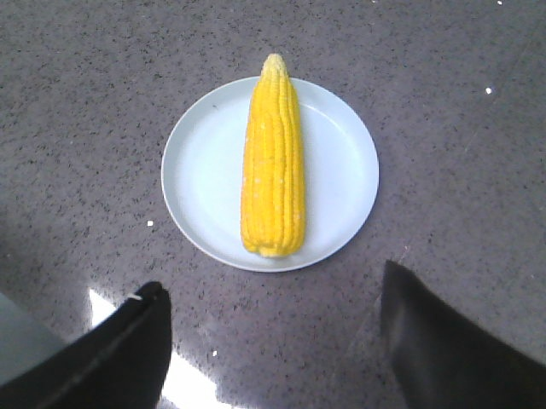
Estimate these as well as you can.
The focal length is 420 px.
I'd like the distance from the camera to the surface at (164, 77). (Unit: mm) Answer in JSON.
Answer: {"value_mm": 413}
How far from the camera would you say the surface at (199, 192) is? (Unit: mm) Answer in JSON.
Answer: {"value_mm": 366}
the surface at (105, 55) further than 800 mm from cam
Answer in JSON.
Answer: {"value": false}
Determine the distance from the surface at (143, 376) to the surface at (199, 192). (Unit: mm) Answer in JSON.
Answer: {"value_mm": 276}
Would the surface at (143, 376) be farther from the viewpoint than the surface at (262, 327)? Answer in JSON.
Answer: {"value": false}
What's the range from the camera to the surface at (507, 260)? (Unit: mm) Answer in JSON.
Answer: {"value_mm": 348}
